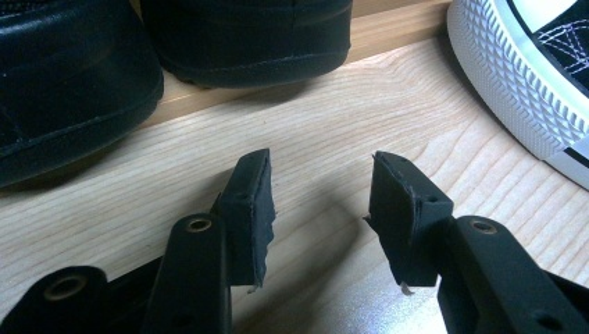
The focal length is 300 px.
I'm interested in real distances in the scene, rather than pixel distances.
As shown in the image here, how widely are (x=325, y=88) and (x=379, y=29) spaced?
0.173 ft

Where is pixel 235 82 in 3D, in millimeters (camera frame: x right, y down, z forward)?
(-21, -30, 106)

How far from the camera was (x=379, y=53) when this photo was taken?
0.167 metres

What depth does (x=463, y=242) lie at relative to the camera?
2.47 inches

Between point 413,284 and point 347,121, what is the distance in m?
0.080

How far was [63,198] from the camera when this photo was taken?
9.7cm

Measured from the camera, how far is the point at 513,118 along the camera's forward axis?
0.147 metres

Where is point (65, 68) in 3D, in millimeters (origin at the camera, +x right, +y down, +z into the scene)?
(-54, -23, 70)

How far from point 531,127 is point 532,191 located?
0.099ft

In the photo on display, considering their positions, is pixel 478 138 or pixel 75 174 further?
pixel 478 138

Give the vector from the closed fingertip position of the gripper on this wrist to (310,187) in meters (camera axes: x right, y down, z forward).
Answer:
(-0.004, 0.000, 0.003)

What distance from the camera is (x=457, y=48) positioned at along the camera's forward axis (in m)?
0.160

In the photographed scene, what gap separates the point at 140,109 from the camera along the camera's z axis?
0.092 metres

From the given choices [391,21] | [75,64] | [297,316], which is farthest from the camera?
[391,21]

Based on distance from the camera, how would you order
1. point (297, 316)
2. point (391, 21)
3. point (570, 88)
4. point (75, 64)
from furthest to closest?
point (391, 21) → point (570, 88) → point (297, 316) → point (75, 64)

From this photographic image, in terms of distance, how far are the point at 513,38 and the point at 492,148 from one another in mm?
50

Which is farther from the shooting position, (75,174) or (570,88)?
(570,88)

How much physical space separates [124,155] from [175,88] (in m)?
0.032

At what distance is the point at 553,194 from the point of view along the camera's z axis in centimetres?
13.9

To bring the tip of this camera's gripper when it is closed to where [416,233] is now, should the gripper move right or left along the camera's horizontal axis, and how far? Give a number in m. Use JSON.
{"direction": "right", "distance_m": 0.019}

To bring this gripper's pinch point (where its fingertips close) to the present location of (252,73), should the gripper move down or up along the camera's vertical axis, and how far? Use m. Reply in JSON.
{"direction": "up", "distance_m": 0.040}

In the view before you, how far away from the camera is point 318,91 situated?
144mm

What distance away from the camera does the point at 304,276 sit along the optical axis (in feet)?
0.325

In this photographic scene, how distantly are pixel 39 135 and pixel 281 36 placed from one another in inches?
2.81

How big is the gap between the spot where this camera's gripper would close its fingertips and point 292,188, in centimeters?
1.1

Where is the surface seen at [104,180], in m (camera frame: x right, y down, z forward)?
(-0.065, 0.004, 0.103)

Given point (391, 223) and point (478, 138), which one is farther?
point (478, 138)
